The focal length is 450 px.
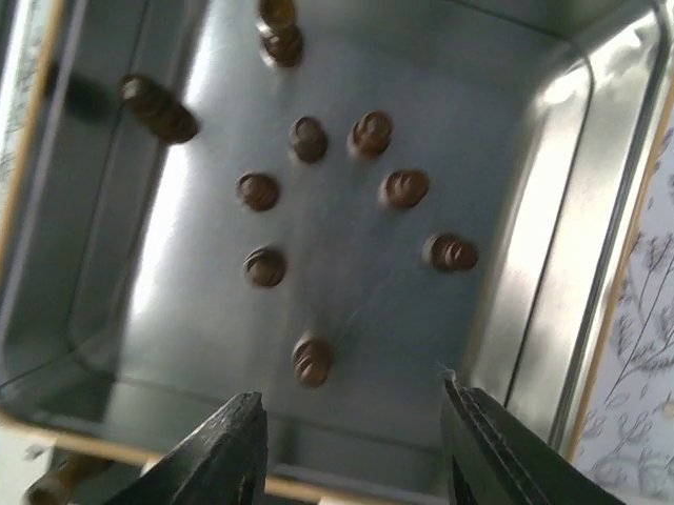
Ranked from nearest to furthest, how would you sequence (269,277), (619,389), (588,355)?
(588,355) < (269,277) < (619,389)

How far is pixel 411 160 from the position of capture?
0.185 m

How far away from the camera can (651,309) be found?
0.196 m

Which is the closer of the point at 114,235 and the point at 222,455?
the point at 222,455

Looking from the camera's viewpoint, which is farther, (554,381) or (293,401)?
(293,401)

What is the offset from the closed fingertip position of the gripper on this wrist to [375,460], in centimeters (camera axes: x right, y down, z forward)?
(1.1, 5.4, 9.5)

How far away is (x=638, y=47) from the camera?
0.151 metres

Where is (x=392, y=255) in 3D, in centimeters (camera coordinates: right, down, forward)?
(2.3, 0.1, 18.6)

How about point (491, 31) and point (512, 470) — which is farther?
point (491, 31)

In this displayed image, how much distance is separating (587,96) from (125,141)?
18.8cm

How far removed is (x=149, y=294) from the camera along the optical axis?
7.18 inches

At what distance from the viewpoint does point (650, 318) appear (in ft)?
0.645

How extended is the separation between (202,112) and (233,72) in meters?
0.020

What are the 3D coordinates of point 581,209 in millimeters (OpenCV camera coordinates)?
(95, -17, 170)

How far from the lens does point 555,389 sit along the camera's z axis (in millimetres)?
157

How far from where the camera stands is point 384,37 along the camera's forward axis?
0.597 ft

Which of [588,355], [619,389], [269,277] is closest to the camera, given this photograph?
[588,355]

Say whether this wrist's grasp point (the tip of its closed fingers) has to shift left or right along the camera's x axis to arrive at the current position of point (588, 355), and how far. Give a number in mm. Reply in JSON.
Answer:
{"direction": "right", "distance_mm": 76}

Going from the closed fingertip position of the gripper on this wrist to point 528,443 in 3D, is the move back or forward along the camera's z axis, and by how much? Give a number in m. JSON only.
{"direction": "back", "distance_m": 0.029}

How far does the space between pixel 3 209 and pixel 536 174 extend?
0.187 m

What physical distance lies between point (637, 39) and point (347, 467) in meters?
0.196

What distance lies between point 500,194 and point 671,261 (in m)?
0.087

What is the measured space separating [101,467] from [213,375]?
57 millimetres

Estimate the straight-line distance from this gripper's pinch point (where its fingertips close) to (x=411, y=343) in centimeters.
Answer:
9.7

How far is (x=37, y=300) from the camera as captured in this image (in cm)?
15.2

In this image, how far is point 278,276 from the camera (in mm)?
178

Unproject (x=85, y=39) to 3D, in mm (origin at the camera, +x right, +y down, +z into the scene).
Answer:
(-76, -65, 140)
